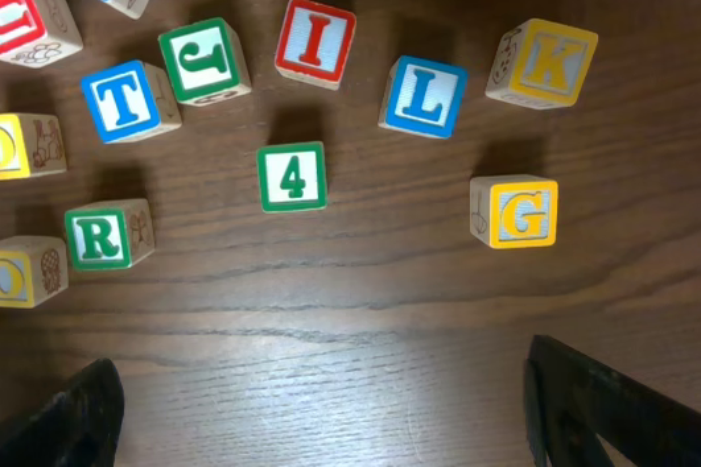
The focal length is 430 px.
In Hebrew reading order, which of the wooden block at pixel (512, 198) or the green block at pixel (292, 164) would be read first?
the wooden block
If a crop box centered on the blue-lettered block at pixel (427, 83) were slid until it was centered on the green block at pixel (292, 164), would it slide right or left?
left
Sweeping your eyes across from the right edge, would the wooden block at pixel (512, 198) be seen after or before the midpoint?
before
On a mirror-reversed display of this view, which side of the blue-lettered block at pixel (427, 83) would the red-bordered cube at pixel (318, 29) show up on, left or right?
right
